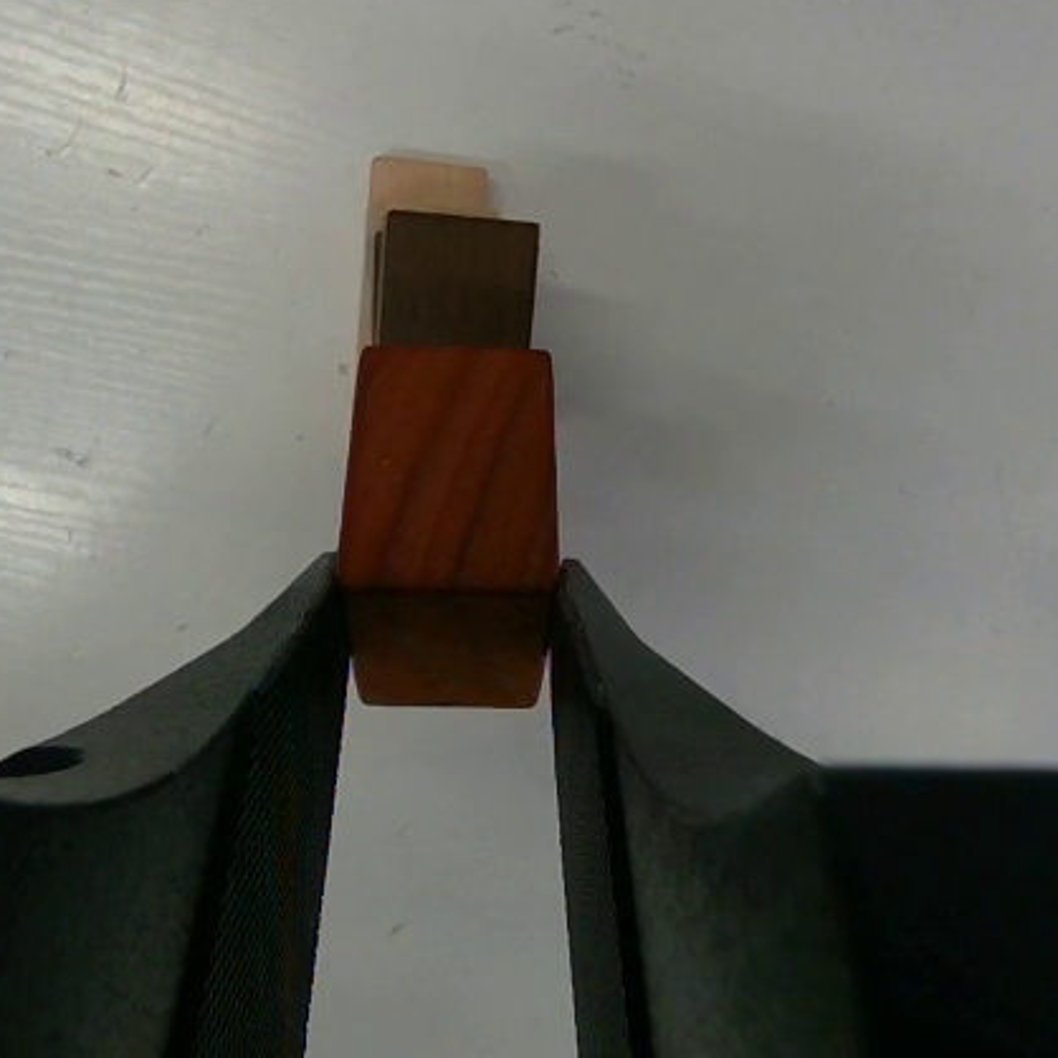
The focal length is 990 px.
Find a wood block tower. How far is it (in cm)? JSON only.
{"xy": [456, 282], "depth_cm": 19.2}
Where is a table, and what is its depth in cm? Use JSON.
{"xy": [950, 224], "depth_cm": 29.8}
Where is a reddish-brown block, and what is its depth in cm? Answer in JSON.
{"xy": [449, 464], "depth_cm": 14.0}
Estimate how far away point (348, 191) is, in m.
0.269
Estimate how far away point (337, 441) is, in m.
0.282
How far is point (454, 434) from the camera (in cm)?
14.2
